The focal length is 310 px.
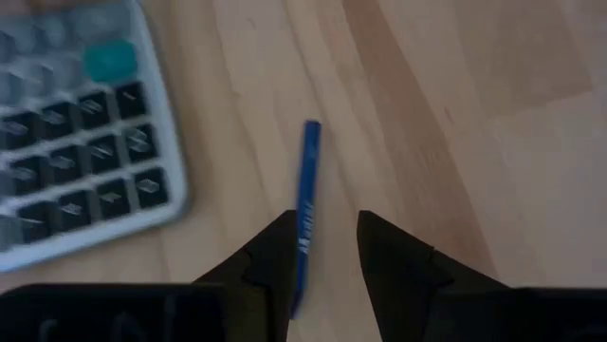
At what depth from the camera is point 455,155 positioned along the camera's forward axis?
0.452ft

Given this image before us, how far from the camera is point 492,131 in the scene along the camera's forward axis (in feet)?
0.450

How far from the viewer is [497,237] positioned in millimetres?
132

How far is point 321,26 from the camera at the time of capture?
153mm

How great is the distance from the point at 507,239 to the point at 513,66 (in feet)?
0.257

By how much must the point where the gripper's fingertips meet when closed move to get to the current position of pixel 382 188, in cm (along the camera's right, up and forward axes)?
(2.5, 1.2, 3.0)

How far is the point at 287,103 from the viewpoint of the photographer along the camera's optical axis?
15.0 cm

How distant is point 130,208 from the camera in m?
0.136

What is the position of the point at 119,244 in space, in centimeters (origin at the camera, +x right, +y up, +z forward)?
(-9.2, -3.5, 15.1)

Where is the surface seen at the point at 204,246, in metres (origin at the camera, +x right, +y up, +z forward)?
(-0.048, -0.035, 0.146)

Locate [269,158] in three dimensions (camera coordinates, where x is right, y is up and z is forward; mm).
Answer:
(-17, 7, 148)

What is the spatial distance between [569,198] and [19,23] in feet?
0.878

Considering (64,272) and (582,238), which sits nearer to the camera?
(582,238)

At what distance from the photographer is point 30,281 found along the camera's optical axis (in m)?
0.154

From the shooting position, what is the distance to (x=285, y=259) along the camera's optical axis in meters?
0.074

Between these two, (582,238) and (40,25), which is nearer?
(582,238)

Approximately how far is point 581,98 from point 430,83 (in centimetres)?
6.5

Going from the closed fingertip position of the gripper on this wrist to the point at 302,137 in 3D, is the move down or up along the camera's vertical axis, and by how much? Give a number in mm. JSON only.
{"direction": "up", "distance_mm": 36}

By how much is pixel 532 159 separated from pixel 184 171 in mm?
157

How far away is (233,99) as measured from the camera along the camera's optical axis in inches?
6.03

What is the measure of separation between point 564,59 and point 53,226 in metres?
0.240

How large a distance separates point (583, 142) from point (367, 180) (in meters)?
0.095

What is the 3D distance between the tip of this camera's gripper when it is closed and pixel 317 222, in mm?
32

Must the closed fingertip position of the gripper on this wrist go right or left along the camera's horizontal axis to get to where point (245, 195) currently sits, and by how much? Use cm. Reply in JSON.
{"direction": "left", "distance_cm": 3.9}
